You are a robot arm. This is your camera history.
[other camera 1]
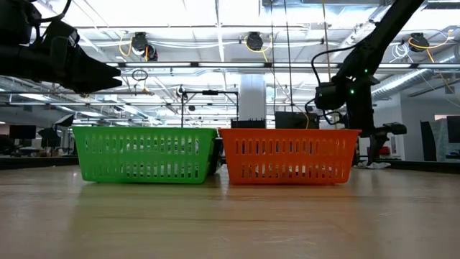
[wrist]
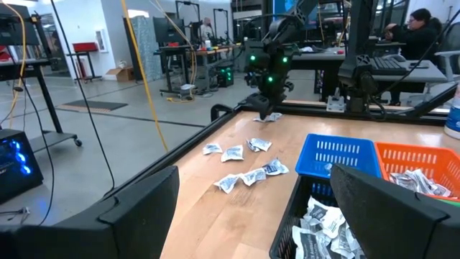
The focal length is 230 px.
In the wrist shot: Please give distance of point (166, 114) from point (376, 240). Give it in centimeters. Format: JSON {"result_cm": 300}
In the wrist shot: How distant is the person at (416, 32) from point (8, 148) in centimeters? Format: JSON {"result_cm": 374}
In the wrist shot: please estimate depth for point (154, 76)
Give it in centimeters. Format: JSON {"result_cm": 432}
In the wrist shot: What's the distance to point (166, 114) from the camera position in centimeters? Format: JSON {"result_cm": 294}
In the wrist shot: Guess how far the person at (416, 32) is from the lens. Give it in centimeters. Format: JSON {"result_cm": 238}
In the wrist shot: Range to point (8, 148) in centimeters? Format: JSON {"result_cm": 161}
